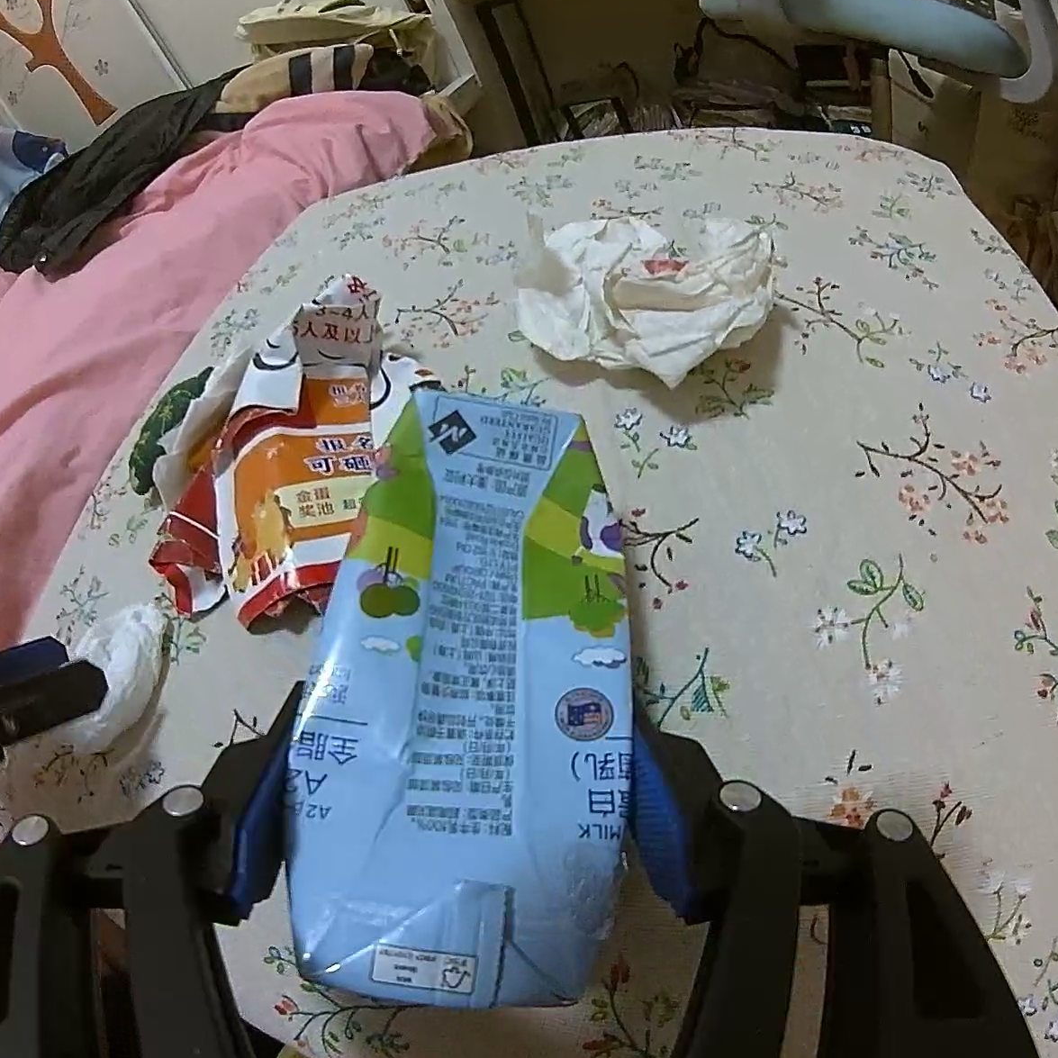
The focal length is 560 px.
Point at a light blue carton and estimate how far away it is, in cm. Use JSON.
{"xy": [458, 782], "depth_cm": 8.7}
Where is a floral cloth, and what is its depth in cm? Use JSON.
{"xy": [899, 574], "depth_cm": 11.3}
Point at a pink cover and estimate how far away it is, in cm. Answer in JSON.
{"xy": [33, 387], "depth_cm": 28.7}
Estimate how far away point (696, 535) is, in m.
0.143
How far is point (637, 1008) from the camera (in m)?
0.085
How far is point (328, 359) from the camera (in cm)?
20.6
